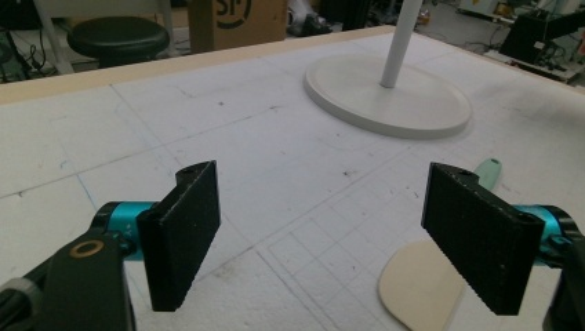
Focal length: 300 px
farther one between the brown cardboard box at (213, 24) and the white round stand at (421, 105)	The brown cardboard box
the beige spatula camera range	18cm
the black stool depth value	94cm
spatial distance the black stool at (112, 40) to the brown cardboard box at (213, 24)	69cm
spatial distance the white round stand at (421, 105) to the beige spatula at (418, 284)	23cm
